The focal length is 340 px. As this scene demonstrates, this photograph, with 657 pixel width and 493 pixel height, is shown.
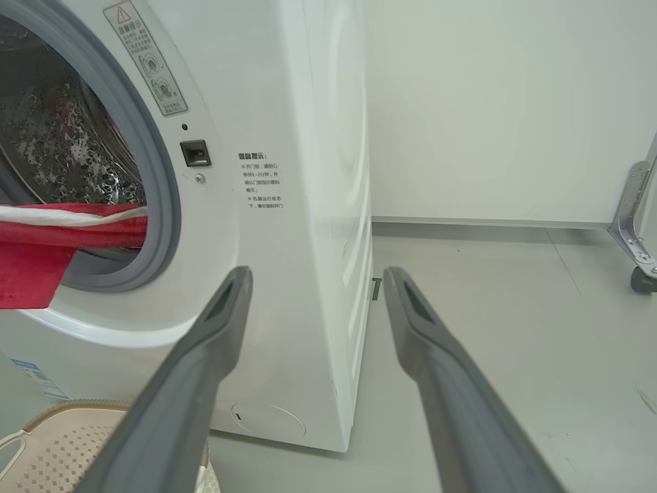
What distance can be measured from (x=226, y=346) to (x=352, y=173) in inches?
14.99

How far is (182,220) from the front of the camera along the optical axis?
0.300 m

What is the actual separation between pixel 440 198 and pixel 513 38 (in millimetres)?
357

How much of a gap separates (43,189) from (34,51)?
0.614ft

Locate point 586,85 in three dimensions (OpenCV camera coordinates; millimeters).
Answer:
(492, -306, 655)

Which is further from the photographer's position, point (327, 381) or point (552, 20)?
point (552, 20)

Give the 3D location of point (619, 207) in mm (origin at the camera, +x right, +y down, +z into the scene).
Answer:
(654, -89, 783)

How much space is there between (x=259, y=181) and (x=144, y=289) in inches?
8.69

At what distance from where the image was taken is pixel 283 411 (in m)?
0.427

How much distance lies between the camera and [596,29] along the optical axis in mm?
598

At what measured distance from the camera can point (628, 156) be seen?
716 millimetres

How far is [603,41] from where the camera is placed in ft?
1.986

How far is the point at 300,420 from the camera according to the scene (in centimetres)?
43.1

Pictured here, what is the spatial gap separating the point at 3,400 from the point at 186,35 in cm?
79.5

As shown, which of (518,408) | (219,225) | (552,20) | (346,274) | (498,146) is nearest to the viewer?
(219,225)

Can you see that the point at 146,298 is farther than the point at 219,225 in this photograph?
Yes

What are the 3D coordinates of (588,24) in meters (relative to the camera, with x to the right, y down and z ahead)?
(0.458, -0.391, 0.595)

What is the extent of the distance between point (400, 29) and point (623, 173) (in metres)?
0.563

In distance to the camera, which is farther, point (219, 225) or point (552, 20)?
point (552, 20)

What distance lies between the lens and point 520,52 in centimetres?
64.3

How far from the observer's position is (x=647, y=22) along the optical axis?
575 mm

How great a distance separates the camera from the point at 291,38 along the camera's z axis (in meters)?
0.196

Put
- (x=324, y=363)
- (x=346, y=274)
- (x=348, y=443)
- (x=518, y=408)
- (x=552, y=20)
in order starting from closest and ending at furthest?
(x=324, y=363) < (x=346, y=274) < (x=348, y=443) < (x=518, y=408) < (x=552, y=20)
